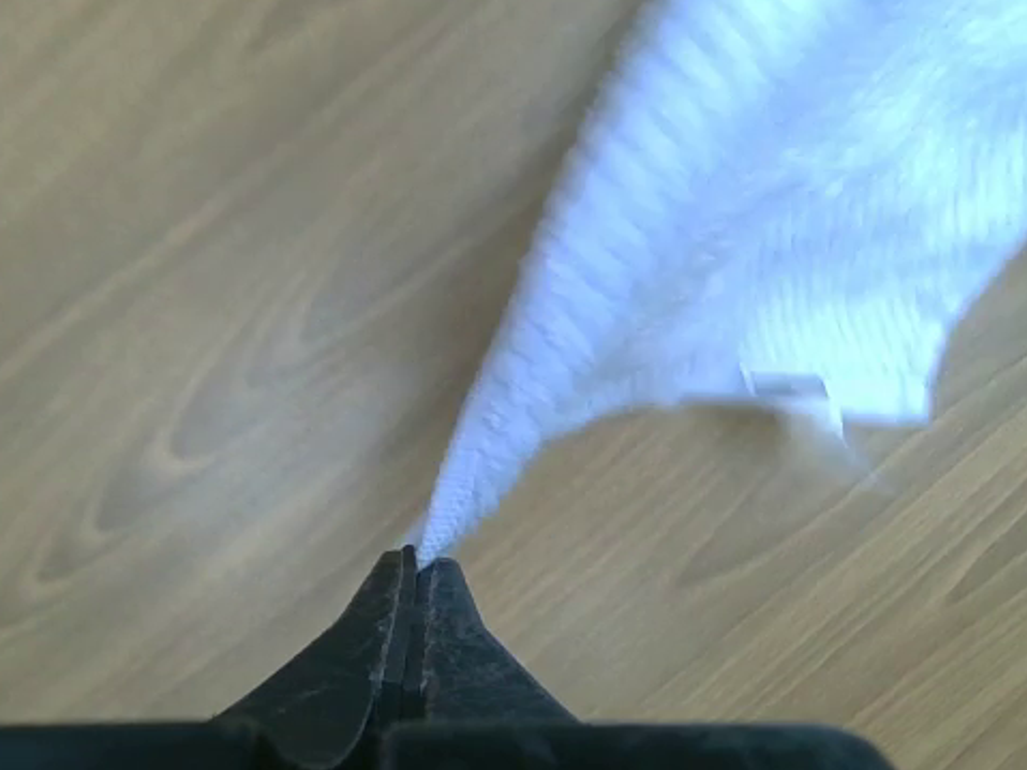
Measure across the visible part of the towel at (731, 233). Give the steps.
True size ≈ 13.8 cm
Edges: (573, 151), (944, 343)
Size in pixels = sqrt((944 - 573)^2 + (343 - 151)^2) = 418 px
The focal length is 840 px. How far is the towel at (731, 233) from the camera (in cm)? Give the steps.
Distance = focal length * true size / size in pixels = 840 * 13.8 / 418 = 27.7 cm
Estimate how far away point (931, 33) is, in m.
0.251
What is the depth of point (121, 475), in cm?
27.4
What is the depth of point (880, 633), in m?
0.289
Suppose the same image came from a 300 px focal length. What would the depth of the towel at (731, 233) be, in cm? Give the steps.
Distance = focal length * true size / size in pixels = 300 * 13.8 / 418 = 9.9 cm
